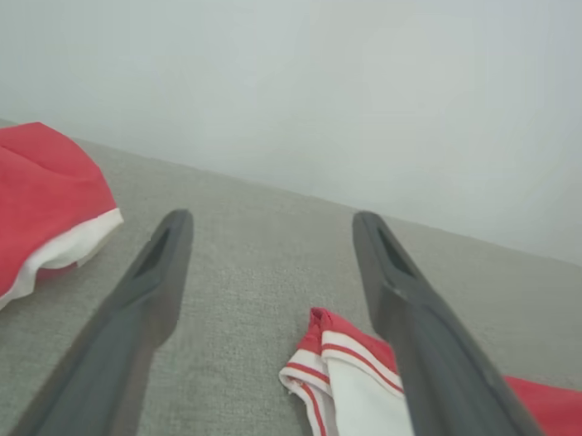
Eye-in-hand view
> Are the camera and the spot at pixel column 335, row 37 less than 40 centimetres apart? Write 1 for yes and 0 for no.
0
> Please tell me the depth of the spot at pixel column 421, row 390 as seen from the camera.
7.8 centimetres.
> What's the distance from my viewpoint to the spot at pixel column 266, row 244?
32.5 centimetres.
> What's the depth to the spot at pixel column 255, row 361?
22.9 centimetres.
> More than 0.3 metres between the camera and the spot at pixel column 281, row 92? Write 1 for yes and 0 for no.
1
